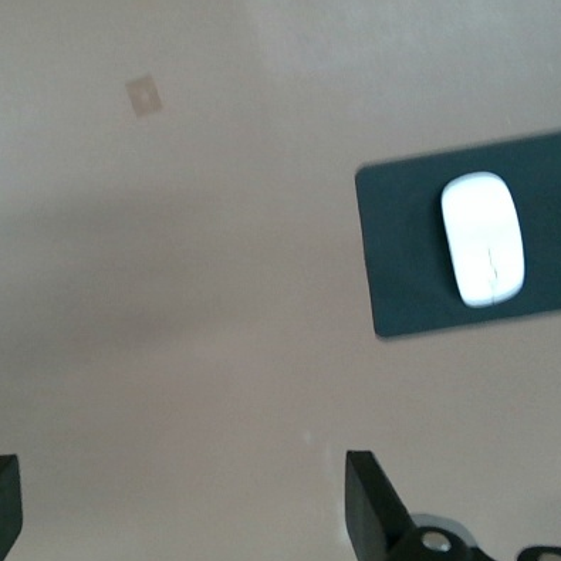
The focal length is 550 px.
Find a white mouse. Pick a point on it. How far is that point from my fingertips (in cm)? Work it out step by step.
Where the fingertips would meet: pixel (185, 462), depth ≈ 16.4 cm
White mouse: pixel (476, 202), depth ≈ 45.5 cm
Ahead = object depth - fingertip depth = 45.5 - 16.4 = 29.1 cm
Right of the fingertips ≈ 22.3 cm
Down from the fingertips ≈ -10.6 cm
Straight-line distance = √(ahead² + right² + down²) = √(29.1² + 22.3² + (-10.6)²) = 38.2 cm
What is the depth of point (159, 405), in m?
0.533
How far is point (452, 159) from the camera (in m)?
0.461
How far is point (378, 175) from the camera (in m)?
0.466
